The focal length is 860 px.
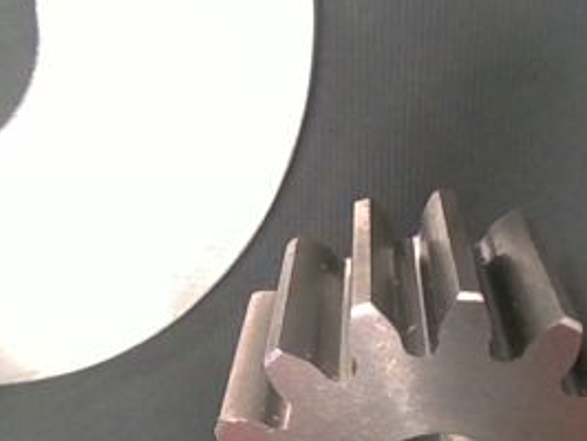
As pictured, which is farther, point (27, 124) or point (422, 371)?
point (27, 124)

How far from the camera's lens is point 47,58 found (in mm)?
142

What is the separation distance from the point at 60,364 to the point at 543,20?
10.4cm

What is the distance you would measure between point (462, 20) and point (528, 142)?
0.023 meters

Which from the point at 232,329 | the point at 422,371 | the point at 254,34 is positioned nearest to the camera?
the point at 422,371

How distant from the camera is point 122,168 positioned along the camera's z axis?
14.6cm

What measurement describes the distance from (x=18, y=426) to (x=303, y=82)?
9.1 cm

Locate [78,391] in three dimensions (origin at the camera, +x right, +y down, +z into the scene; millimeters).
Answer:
(-42, 33, 166)

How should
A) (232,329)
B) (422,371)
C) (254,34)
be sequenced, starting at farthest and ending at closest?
(232,329) → (254,34) → (422,371)

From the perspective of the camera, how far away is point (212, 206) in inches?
5.72

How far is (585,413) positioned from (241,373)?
0.103ft

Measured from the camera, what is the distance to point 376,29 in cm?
13.9

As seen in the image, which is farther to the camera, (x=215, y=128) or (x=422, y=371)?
(x=215, y=128)

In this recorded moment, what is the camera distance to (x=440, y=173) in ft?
0.476

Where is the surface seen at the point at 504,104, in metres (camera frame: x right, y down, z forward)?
(0.035, -0.019, 0.141)

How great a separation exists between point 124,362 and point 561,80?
0.094 m

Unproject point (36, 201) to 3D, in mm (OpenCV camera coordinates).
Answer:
(-44, -3, 150)

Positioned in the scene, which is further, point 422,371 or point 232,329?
point 232,329

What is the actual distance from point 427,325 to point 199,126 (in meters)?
0.077

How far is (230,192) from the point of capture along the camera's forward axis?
14.4cm

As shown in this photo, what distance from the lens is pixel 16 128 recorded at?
0.147 meters

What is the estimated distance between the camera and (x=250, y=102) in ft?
0.458

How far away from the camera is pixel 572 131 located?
0.141m
